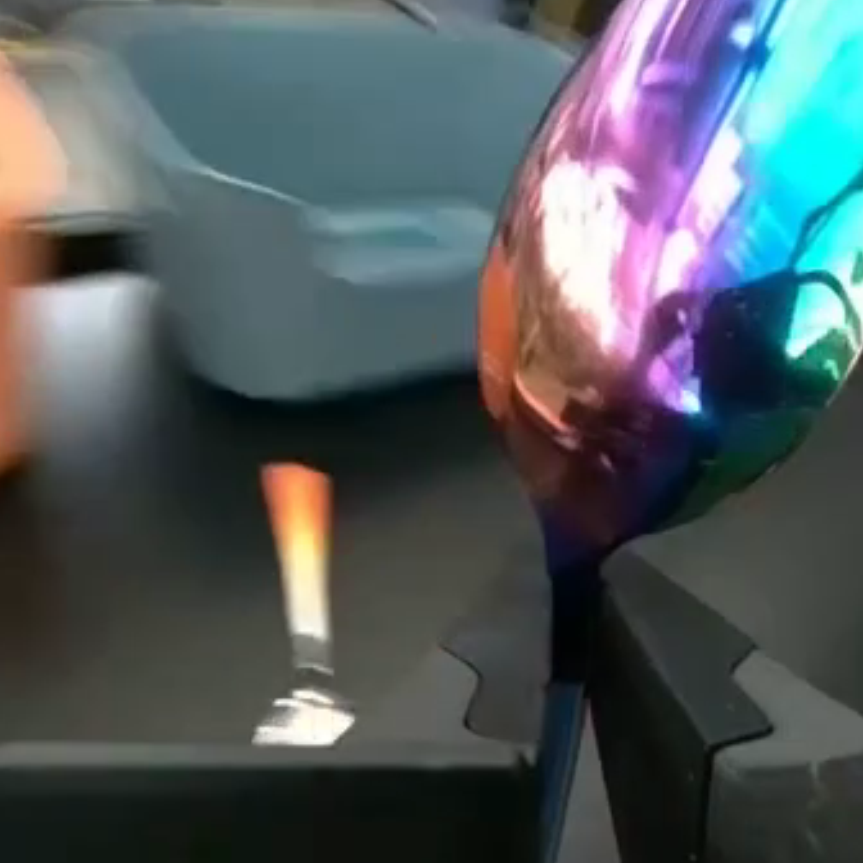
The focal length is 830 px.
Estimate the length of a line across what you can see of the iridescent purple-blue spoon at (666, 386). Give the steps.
True size ≈ 3.9 cm
Opposite edges: (480, 293), (793, 449)
Size in pixels = √((793 − 480)² + (449 − 293)²) = 350 px
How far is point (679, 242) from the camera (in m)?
0.081
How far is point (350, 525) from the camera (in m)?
0.349
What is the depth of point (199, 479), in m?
0.350
